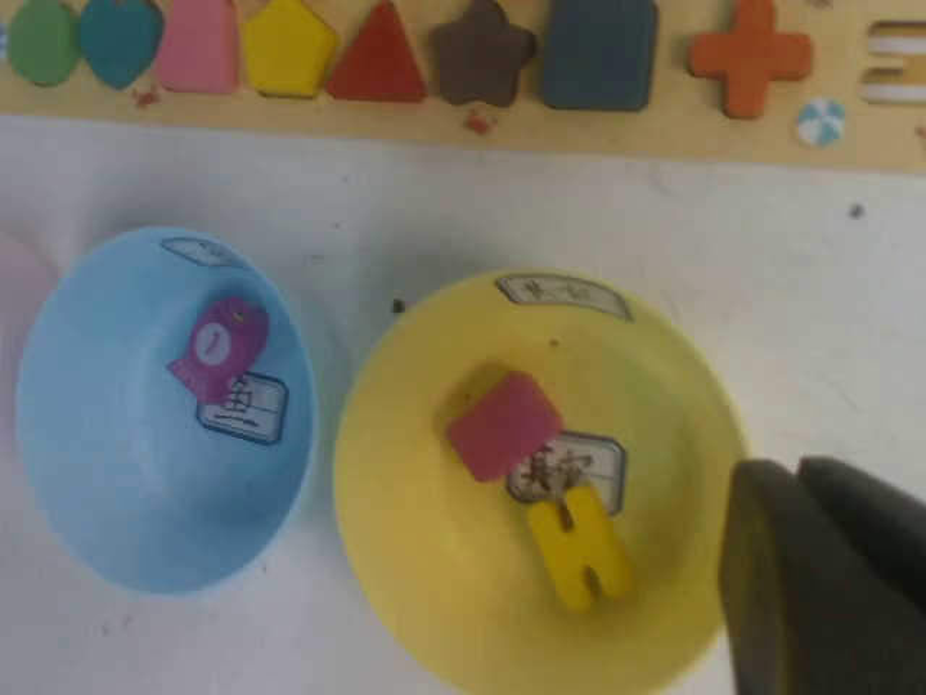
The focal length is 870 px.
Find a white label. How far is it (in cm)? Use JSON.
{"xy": [538, 288], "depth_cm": 25.3}
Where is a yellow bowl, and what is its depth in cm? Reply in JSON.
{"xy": [442, 549], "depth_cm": 28.9}
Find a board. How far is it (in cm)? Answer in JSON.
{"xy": [683, 123], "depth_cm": 27.2}
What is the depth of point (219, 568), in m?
0.291
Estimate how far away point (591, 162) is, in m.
0.284
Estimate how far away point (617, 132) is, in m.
0.280
